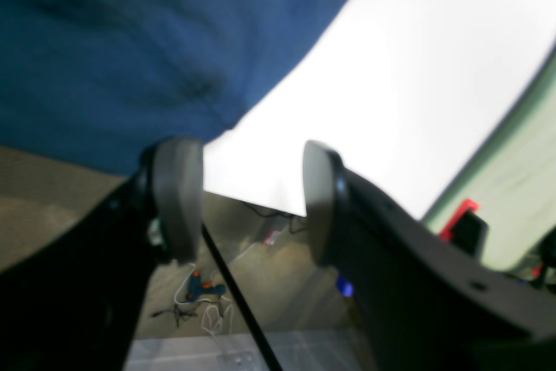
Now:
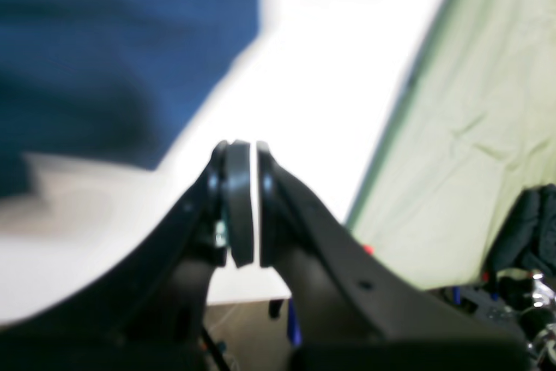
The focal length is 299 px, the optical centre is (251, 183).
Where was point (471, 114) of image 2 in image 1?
out of view
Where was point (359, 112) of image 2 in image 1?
[550, 21]
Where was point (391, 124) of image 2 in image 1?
out of view
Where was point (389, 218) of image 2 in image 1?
[506, 179]
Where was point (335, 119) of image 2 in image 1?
[527, 19]
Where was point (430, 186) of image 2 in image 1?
[554, 155]
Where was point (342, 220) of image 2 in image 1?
[468, 164]
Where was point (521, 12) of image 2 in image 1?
out of view
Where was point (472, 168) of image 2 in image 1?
out of view
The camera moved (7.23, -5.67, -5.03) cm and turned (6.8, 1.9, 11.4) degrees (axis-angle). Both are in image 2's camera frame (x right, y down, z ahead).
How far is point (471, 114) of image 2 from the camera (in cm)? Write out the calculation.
In image 1: out of view, so can't triangulate
Depth by eye ≈ 36.7 cm
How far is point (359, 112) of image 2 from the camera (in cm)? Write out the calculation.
In image 1: (550, 21)
Lens distortion: too large to triangulate
Depth by eye ≈ 26.1 cm
